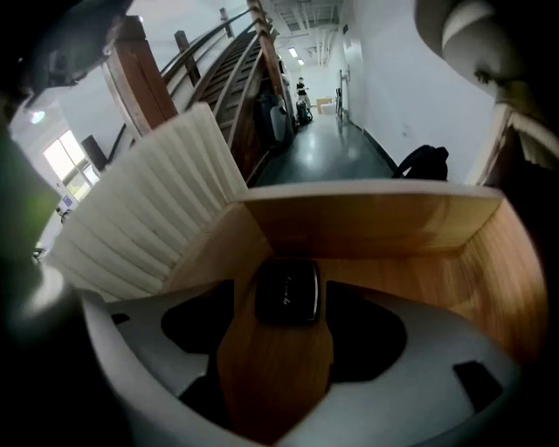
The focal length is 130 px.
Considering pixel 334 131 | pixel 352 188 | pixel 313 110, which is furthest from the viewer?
pixel 313 110

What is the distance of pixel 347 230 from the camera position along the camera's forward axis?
0.382 ft

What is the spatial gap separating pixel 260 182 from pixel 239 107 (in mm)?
800

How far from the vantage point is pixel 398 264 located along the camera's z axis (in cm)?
12.0

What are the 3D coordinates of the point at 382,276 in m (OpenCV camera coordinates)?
(0.114, 0.063, 0.121)

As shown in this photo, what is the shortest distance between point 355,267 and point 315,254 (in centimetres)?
5.1

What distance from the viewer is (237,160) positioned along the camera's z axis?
107.7 centimetres

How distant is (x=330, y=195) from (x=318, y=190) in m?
0.010

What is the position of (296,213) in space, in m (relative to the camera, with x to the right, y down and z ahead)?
(0.014, -0.006, 0.118)

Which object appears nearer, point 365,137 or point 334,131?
point 365,137

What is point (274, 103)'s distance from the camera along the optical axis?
1.279 metres

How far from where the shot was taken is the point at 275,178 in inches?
57.12

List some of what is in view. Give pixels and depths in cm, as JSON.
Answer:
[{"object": "open light-wood drawer", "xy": [385, 230], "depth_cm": 10.4}]

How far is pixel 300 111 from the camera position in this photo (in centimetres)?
251.0

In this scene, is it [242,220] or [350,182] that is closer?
[350,182]

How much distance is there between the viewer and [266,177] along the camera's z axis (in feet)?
4.856

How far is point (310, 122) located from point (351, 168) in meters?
2.119

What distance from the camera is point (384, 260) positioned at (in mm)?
130
